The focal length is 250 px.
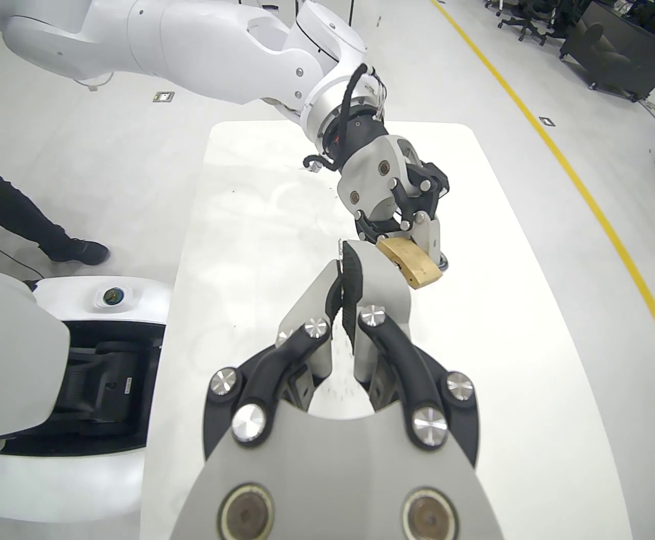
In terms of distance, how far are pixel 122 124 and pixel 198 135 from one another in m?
0.578

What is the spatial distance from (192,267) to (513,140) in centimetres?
220.6

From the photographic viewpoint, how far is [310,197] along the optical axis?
0.446m

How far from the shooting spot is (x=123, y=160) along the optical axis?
136.1 centimetres

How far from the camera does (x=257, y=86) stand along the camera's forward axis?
23.8cm

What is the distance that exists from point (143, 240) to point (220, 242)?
1.027 metres

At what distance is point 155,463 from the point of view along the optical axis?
0.856ft

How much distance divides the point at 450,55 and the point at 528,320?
9.819 ft

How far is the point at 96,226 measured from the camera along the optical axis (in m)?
1.149

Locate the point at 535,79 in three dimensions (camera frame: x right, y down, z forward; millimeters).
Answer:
(2049, -1767, 2192)

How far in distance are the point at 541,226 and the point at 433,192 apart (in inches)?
63.14

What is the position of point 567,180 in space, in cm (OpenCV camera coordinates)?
(160.2, -52.0, 151.8)

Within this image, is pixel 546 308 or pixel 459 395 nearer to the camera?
pixel 459 395

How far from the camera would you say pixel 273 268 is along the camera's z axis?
37.6 centimetres

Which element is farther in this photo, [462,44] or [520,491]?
[462,44]

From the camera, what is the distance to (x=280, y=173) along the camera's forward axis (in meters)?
0.474

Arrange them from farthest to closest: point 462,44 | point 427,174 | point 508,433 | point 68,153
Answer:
point 462,44
point 68,153
point 508,433
point 427,174

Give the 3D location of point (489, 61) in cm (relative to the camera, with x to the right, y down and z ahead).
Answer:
(163.4, -199.0, 228.6)

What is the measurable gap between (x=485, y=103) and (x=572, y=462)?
2436 millimetres

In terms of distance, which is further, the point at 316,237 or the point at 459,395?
the point at 316,237

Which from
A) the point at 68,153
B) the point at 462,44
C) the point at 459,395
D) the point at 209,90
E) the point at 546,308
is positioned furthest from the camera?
the point at 462,44

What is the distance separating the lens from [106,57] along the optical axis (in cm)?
24.3

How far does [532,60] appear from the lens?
2411 mm
